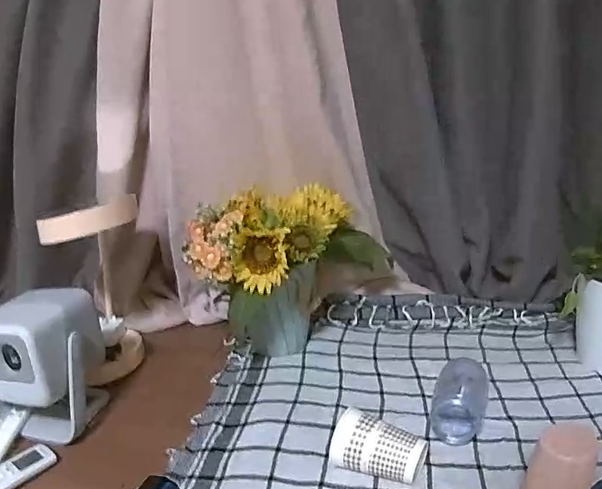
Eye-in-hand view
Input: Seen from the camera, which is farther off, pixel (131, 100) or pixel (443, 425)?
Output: pixel (131, 100)
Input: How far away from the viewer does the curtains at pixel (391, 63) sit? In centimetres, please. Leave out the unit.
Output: 77.5
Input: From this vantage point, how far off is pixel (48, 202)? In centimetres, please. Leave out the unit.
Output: 90.8
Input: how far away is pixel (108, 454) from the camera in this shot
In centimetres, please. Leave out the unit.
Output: 56.8
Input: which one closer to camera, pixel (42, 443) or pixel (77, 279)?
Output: pixel (42, 443)
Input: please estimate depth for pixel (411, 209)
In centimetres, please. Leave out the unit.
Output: 86.5
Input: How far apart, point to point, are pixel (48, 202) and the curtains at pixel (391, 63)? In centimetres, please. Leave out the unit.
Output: 69.7
